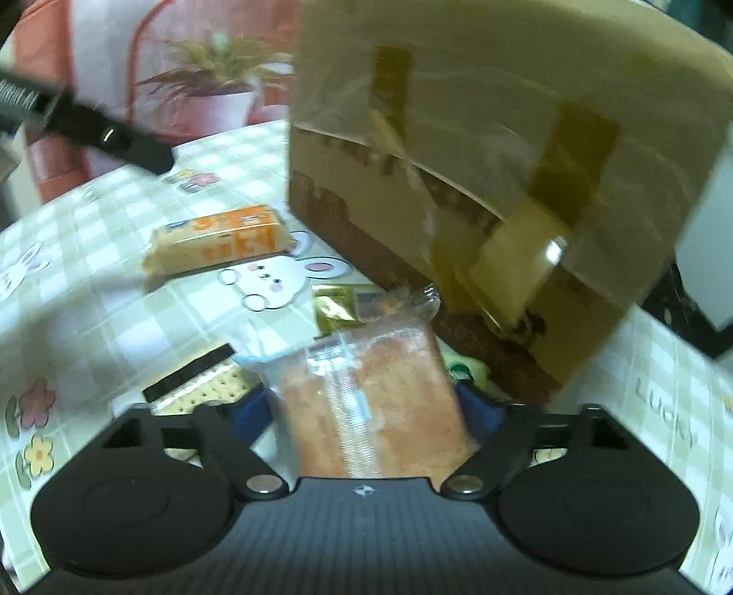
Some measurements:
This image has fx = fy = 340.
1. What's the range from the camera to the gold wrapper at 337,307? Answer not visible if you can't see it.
238 millimetres.
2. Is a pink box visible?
No.
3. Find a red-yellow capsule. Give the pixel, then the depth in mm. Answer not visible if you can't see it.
not visible
